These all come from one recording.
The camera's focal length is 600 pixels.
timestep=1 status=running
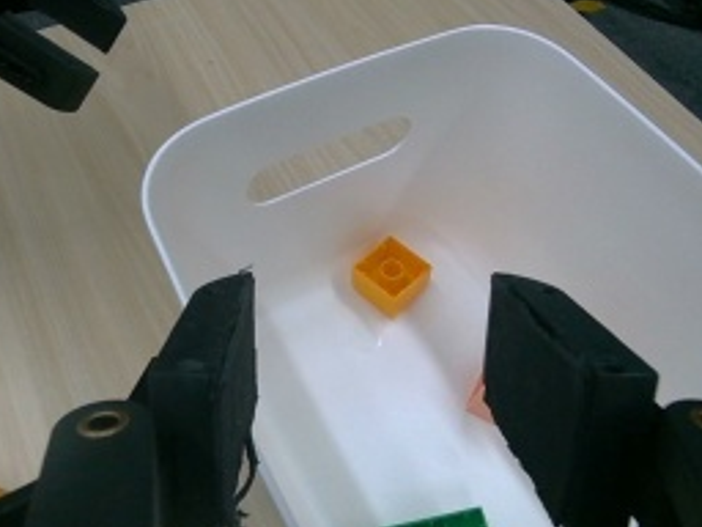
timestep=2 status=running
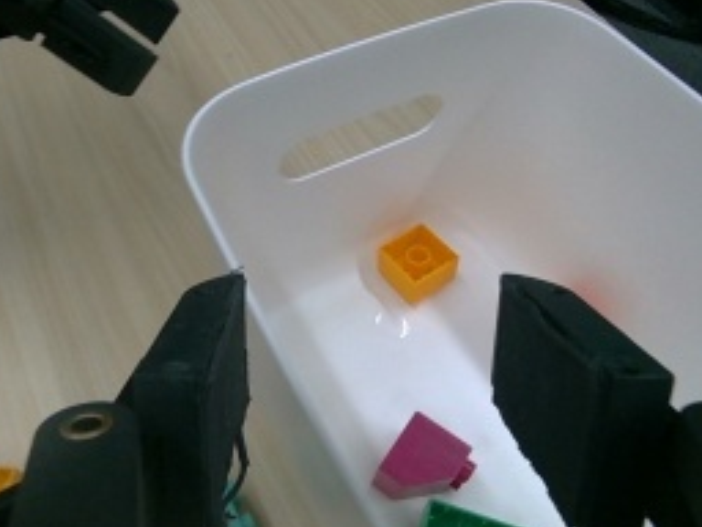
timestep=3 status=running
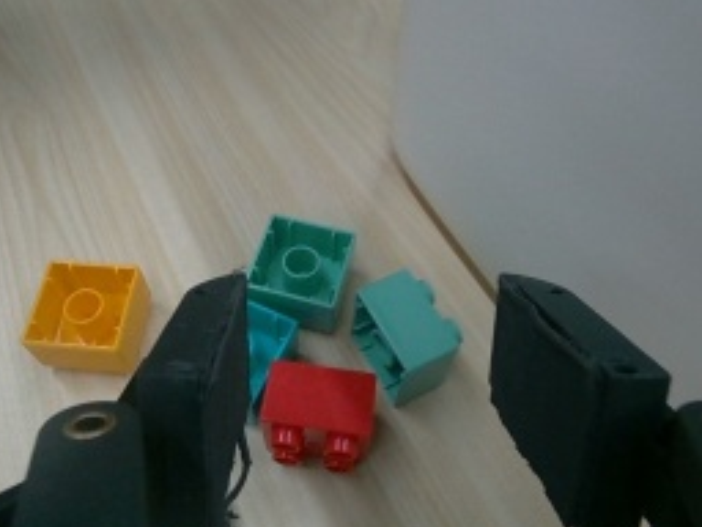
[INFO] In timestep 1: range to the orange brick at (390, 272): 13.2 in
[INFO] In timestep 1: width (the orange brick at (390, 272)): 1.4 in
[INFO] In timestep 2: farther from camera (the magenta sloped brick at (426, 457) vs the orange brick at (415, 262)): The orange brick
